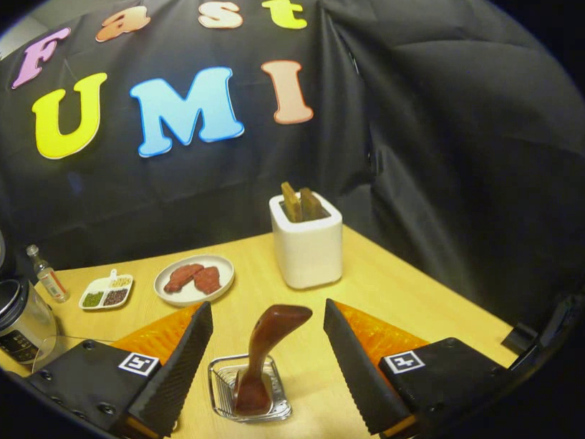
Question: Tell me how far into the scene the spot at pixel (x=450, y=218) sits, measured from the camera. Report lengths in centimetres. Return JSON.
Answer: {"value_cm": 66.9}

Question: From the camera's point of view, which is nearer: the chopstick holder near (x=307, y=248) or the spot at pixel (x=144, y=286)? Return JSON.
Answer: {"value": "chopstick holder near (x=307, y=248)"}

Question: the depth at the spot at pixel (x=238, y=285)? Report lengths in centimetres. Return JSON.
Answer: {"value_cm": 48.6}

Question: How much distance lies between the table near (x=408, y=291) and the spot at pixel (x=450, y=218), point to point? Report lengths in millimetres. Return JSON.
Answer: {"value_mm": 465}

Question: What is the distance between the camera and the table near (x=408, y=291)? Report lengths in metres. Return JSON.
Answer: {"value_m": 0.386}

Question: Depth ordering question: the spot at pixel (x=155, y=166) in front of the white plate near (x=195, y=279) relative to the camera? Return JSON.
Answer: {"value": false}

